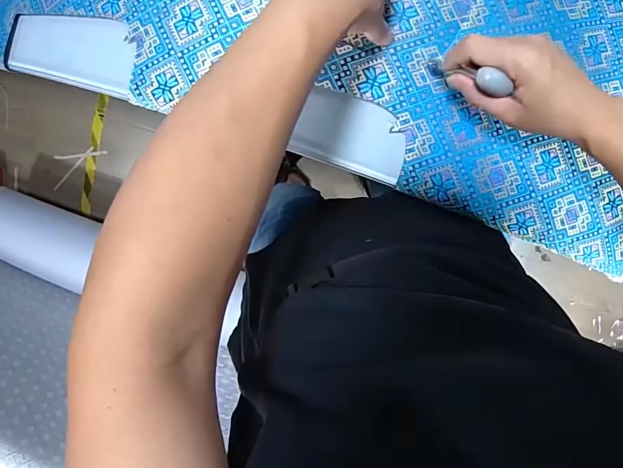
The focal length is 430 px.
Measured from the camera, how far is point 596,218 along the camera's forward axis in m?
0.418

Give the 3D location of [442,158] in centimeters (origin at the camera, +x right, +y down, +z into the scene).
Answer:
(13.1, -7.7, 41.9)

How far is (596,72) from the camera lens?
0.373 metres

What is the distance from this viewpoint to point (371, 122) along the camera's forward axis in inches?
16.73

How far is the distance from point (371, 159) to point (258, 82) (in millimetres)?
233

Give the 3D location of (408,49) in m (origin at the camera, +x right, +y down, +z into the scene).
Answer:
(0.087, -0.182, 0.388)

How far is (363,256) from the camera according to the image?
1.234 ft

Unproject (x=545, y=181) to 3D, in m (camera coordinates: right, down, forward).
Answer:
(0.250, -0.061, 0.415)

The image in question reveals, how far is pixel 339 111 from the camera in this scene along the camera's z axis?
1.410 ft

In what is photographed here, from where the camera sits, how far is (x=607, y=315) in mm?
1420

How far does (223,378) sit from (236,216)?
14.1 cm

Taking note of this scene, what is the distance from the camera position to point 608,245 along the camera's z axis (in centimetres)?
42.5

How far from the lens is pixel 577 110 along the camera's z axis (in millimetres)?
282

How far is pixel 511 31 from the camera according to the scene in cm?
36.8

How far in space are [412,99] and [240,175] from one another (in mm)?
256

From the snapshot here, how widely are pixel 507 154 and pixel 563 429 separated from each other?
318 mm

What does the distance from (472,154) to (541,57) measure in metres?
0.155
